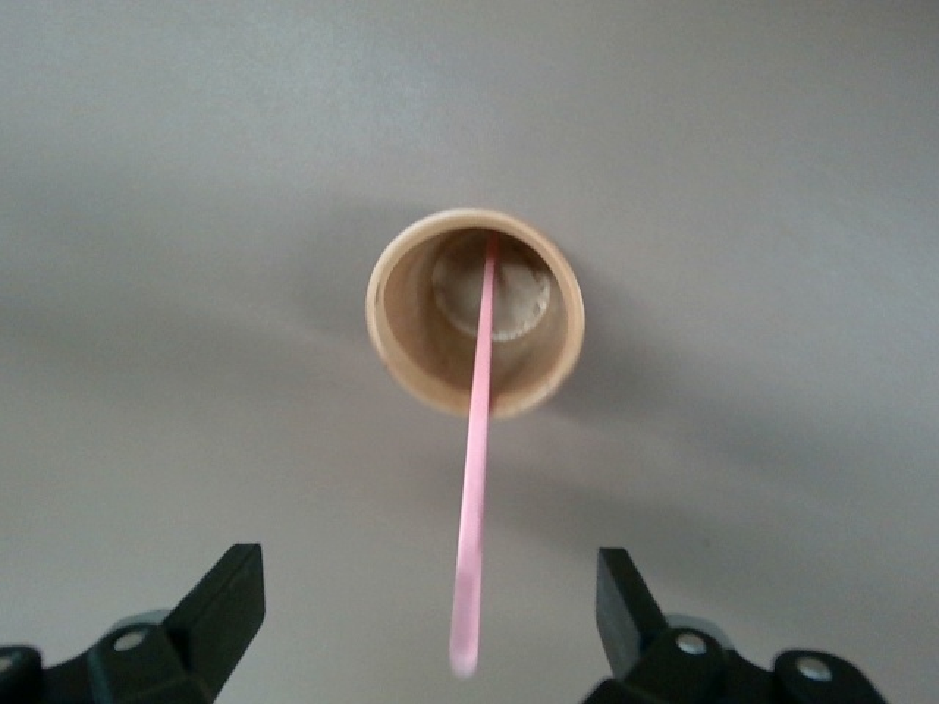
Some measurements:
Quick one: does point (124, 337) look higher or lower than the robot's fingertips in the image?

Higher

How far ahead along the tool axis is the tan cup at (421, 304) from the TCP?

~13 cm

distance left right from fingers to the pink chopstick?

Right 1 cm

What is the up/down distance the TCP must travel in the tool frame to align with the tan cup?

Up 7 cm

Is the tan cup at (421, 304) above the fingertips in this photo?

Yes

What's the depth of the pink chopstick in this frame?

~17 cm

